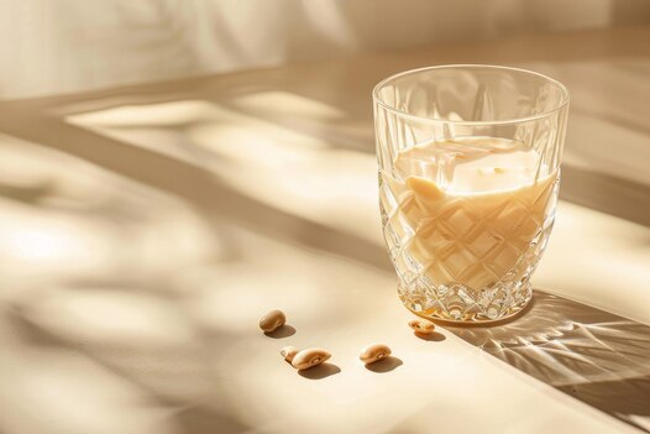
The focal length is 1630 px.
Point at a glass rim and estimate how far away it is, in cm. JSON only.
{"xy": [471, 66], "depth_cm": 74.2}
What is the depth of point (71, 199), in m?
0.85
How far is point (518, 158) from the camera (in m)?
0.69
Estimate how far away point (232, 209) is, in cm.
83.6
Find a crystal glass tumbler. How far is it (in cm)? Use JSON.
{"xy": [467, 183], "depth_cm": 68.0}
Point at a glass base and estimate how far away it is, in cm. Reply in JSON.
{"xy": [467, 303], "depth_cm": 69.7}
